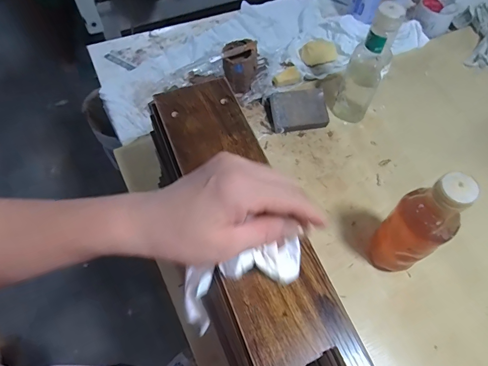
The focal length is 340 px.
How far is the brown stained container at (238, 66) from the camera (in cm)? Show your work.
Edges: (240, 40), (240, 94)
Physical size ≈ 10.5 cm
Size in the image = 94 - 40 = 54 px
Distance = focal length * physical size / size in the image = 340 * 10.5 / 54 = 66.1 cm
